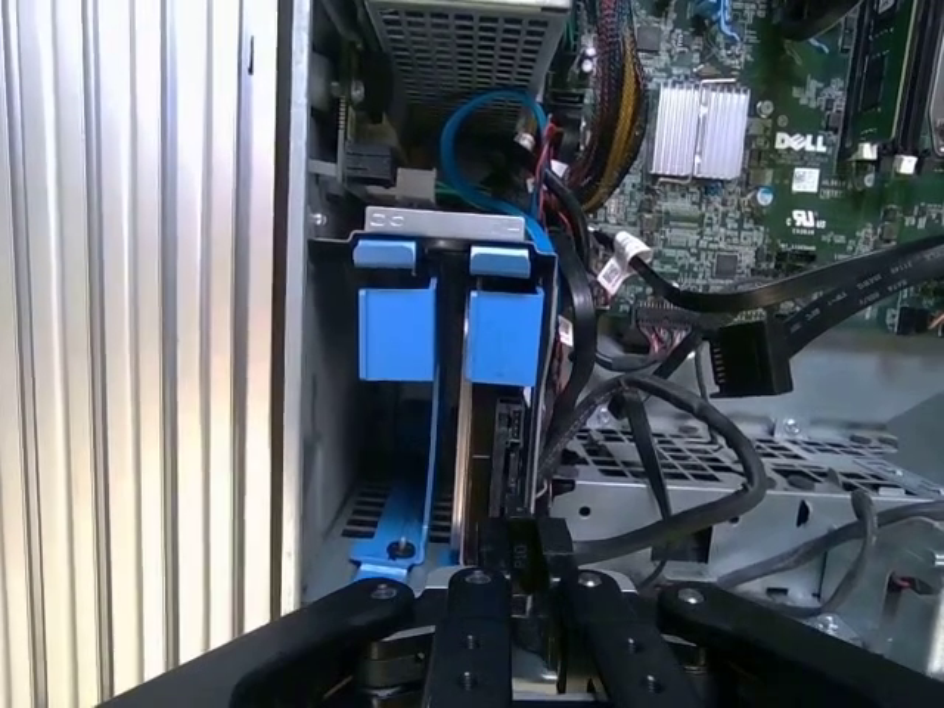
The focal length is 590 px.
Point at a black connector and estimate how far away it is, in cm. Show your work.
Position in the image: (748, 350)
Edges: (744, 324), (755, 395)
Apparent span = √((755 - 744)² + (395 - 324)²) = 72 px
True span ≈ 1.3 cm
Depth = focal length × true span / apparent span = 590 × 1.3 / 72 = 10.7 cm
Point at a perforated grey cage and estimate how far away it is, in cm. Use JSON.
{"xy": [453, 50], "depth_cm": 17.3}
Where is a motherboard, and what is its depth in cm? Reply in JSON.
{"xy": [804, 205], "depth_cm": 29.2}
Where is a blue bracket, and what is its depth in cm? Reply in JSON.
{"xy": [404, 522], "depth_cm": 22.9}
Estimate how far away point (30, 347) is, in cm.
31.7
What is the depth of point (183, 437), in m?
0.325
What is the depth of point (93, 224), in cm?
30.7
